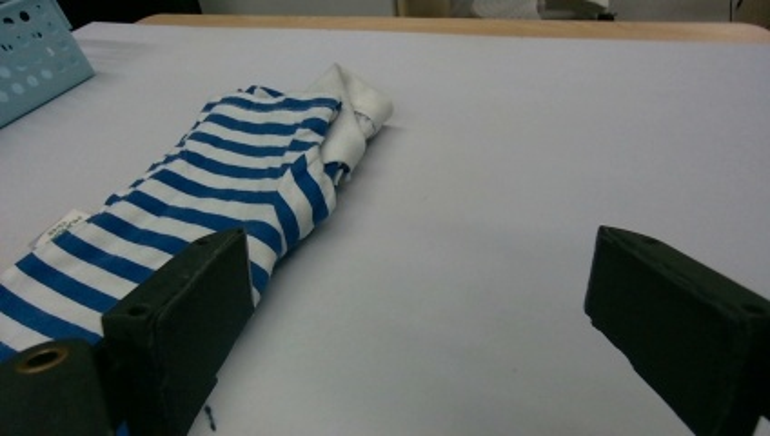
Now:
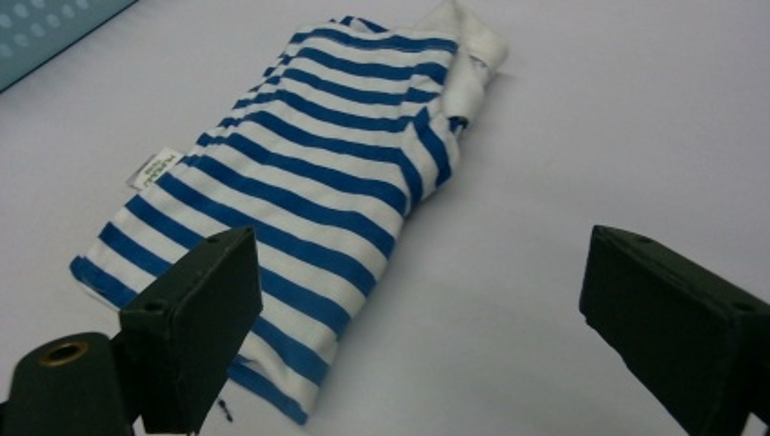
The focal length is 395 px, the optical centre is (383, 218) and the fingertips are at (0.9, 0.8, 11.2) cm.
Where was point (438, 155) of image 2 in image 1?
[312, 194]
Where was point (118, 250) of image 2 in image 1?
[1, 307]
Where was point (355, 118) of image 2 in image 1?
[246, 170]
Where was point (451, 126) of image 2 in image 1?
[327, 169]
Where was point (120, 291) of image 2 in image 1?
out of view
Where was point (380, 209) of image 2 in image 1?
[253, 246]
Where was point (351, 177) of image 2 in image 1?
[234, 220]
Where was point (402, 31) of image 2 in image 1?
[293, 94]
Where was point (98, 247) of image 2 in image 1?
out of view
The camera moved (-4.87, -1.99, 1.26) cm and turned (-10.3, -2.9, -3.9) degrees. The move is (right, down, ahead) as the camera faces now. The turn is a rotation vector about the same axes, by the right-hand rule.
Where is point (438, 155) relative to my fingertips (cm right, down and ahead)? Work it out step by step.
In image 1: (312, 194)
Lens distortion: small
Without the rotation = (312, 194) rotated by (10.3, 2.9, 3.9) degrees = (335, 117)
Parallax in x = 335 - 438 = -103 px
Pixels from centre = 335 - 383 = -48 px
Depth = (focal length * move right - pixels from centre * move ahead) / parallax = (395 * (-4.87) - (-48) * 1.26) / (-103) = (-1923.65 - (-60.48)) / (-103) = -1863.17 / (-103) = 18.1 cm
Right of the camera = (x - centre x) * depth / focal length = (438 - 383) * 18.1 / 395 = 2.5 cm
Down from the camera = (y - centre y) * depth / focal length = (155 - 218) * 18.1 / 395 = -2.9 cm
Offset = (right, down, depth) - fingertips = (2.5, -2.9, 18.1) - (0.9, 0.8, 11.2) = (1.6, -3.7, 6.9) cm
If I closed now, would that point be between the fingertips? no
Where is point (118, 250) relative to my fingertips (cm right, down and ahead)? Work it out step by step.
In image 1: (1, 307)
Lens distortion: small
Without the rotation = (1, 307) rotated by (10.3, 2.9, 3.9) degrees = (42, 209)
Parallax in x = 42 - 118 = -76 px
Pixels from centre = 42 - 383 = -341 px
Depth = (focal length * move right - pixels from centre * move ahead) / parallax = (395 * (-4.87) - (-341) * 1.26) / (-76) = (-1923.65 - (-429.66)) / (-76) = -1493.99 / (-76) = 19.7 cm
Right of the camera ≈ -13.4 cm
Down from the camera ≈ 1.6 cm
Offset = (right, down, depth) - fingertips = (-13.4, 1.6, 19.7) - (0.9, 0.8, 11.2) = (-14.3, 0.8, 8.5) cm
If I closed now, would that point be between the fingertips? no
